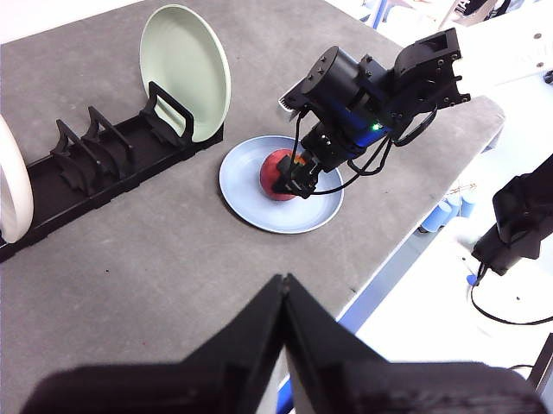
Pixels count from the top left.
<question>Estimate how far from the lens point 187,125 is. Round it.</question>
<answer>From where the picture was taken, point 187,125 is about 61cm away.</answer>
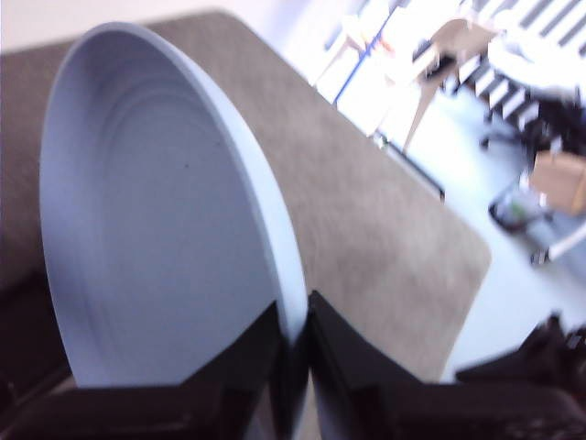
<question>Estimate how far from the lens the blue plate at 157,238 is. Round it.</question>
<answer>From where the picture was taken, the blue plate at 157,238 is about 19cm away.</answer>
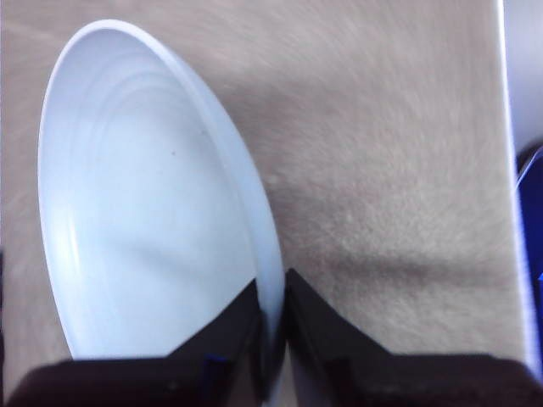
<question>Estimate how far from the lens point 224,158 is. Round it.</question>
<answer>From where the picture was taken, point 224,158 is about 12cm away.</answer>
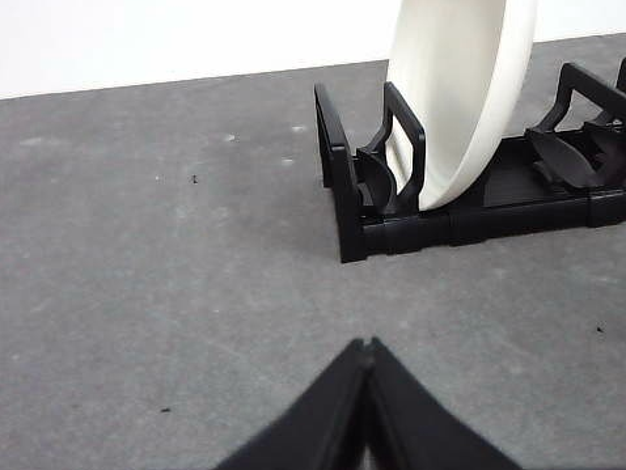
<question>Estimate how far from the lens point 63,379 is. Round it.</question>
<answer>From where the picture was taken, point 63,379 is about 31cm away.</answer>
